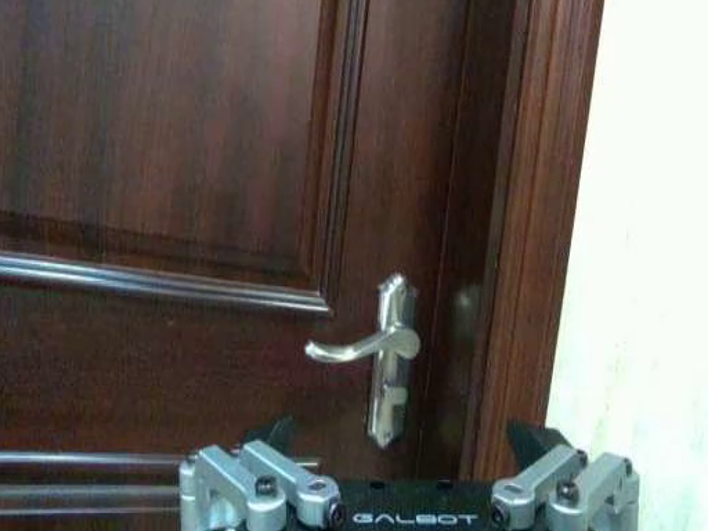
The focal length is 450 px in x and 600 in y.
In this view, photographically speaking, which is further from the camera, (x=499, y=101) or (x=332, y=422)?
(x=332, y=422)

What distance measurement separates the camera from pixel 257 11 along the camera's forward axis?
0.443 m

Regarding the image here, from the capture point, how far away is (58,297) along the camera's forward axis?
424mm

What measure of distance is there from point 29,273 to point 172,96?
6.77 inches

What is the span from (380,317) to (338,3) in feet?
0.813

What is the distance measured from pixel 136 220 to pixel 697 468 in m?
0.642

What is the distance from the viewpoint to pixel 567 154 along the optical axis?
41.1 centimetres

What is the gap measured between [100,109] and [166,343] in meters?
0.171

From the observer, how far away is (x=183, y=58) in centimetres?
43.2

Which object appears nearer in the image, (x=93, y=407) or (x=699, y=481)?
(x=93, y=407)

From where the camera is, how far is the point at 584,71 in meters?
0.407

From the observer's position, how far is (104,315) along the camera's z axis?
1.425 ft

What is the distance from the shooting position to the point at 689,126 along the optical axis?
1.503 ft

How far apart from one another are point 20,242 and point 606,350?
56.7 cm

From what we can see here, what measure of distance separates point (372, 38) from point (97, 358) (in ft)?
1.176

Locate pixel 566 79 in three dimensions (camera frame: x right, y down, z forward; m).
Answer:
(0.197, -0.129, 0.407)

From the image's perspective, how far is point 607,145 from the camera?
0.437 metres

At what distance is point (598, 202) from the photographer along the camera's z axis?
0.440m

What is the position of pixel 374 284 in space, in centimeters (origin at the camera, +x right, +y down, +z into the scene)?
(2.4, 1.5, 49.3)

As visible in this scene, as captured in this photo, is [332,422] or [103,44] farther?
[332,422]

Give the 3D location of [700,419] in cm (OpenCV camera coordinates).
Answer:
(40.0, 13.3, 49.3)
